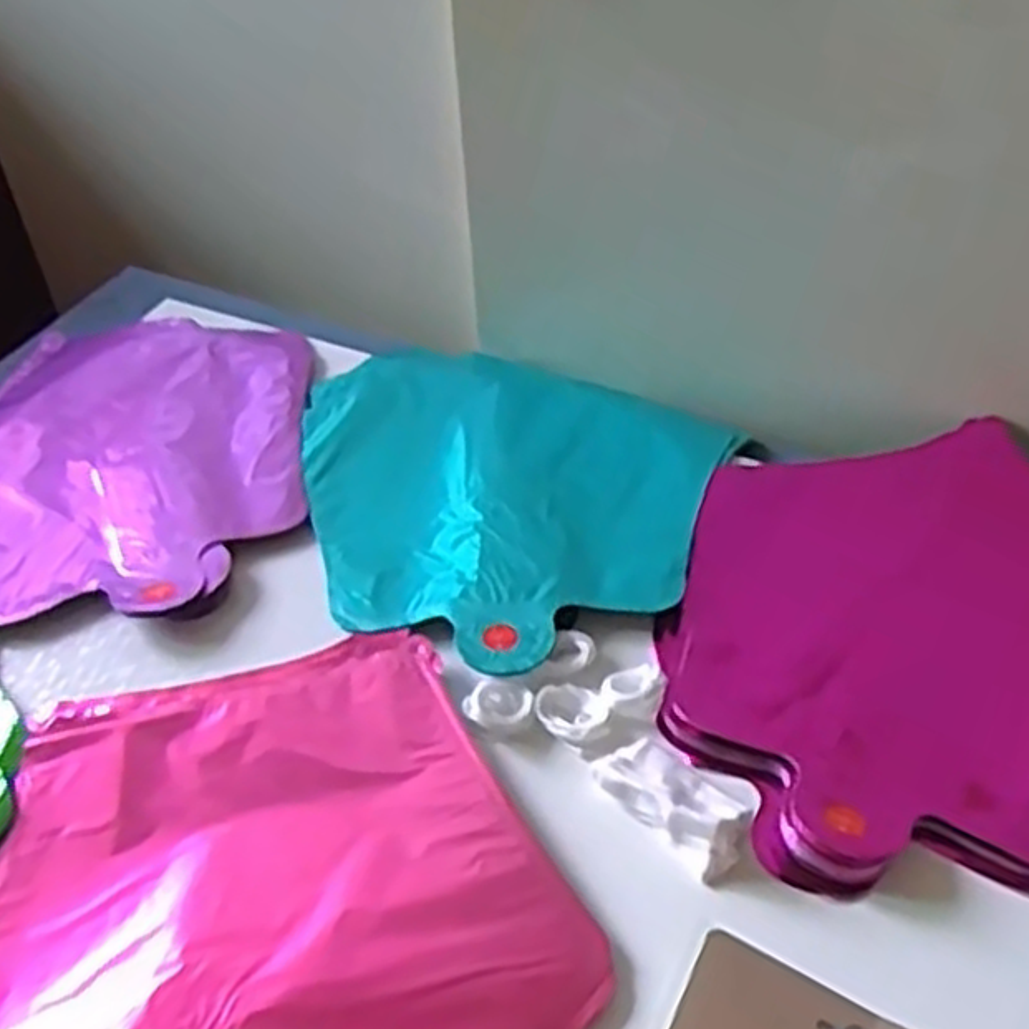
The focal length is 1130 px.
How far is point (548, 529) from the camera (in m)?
0.573
